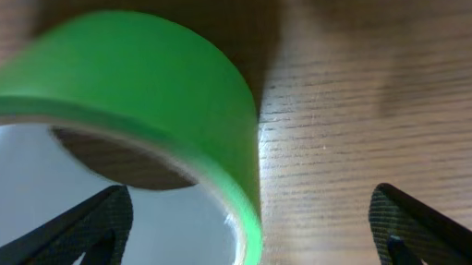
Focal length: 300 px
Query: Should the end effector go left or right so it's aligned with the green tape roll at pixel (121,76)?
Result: Left.
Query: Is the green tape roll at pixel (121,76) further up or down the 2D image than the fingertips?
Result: Up.
